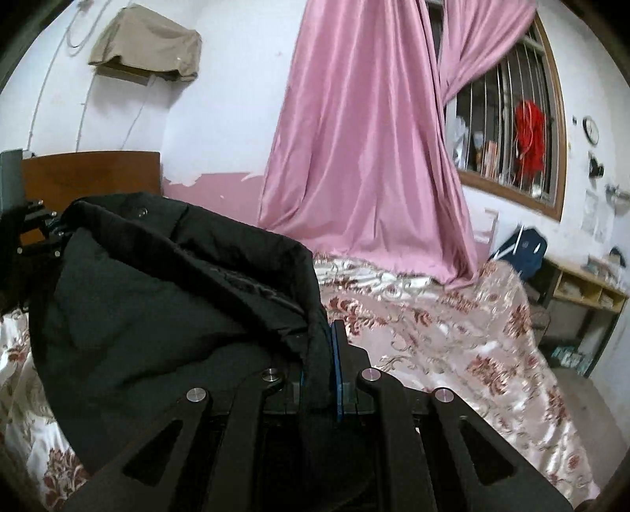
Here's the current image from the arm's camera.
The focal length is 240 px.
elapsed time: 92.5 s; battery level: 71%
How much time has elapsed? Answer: The elapsed time is 92.5 s.
Say which is nearer to the lens: the surface at (409,433) or the surface at (353,167). Answer: The surface at (409,433)
What distance is the surface at (230,109) from the camera at? Answer: 45.6 in
Are the camera and the bed located at (452,338) separated by more than 55 in? Return a boolean. Answer: False
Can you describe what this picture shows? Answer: A gripper holds up a black piece of fabric over a bed with a patterned, shiny spread, with a long curtain, a barred window and a desk behind it.
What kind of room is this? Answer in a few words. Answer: A bedroom in a home
What's the range from the camera to the surface at (487,255)? Answer: 42.8 in
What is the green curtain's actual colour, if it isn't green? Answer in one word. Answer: Pink
